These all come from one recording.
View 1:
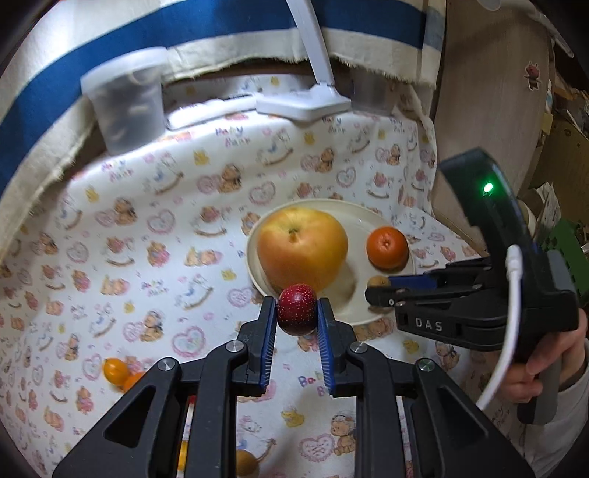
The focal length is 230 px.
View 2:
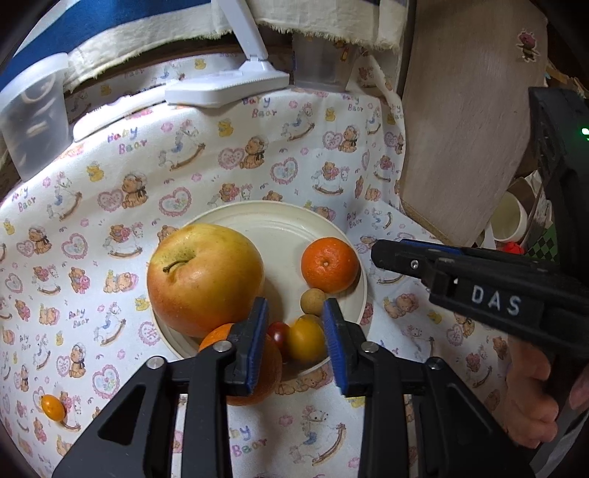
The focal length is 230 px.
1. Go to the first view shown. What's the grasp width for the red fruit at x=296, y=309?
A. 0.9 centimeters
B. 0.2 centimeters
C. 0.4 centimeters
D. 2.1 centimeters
D. 2.1 centimeters
